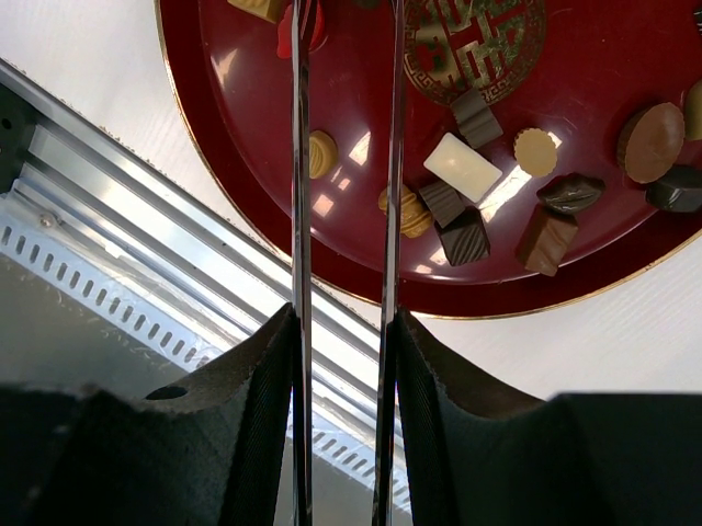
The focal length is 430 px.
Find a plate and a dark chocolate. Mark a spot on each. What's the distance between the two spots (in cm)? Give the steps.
Plate: pixel (566, 68), depth: about 20.9 cm
Dark chocolate: pixel (676, 192), depth: about 20.5 cm
Offset in the image plane: about 8.0 cm
Depth offset = 20.9 - 20.5 = 0.4 cm
Distance = sqrt(offset in the image plane^2 + depth offset^2) = sqrt(8.0^2 + 0.4^2) = 8.0 cm
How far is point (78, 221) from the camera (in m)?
0.292
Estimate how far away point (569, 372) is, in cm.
29.1
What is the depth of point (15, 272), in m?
0.319
